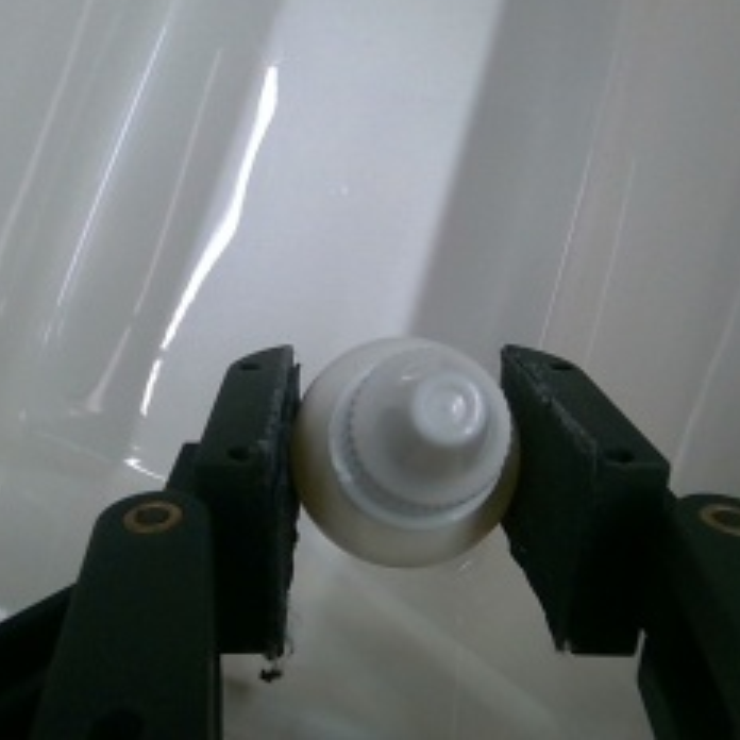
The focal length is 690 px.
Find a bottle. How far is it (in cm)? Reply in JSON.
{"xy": [400, 435], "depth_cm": 7.9}
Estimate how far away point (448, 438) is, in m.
0.08
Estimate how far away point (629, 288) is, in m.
0.22
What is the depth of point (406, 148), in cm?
23.1
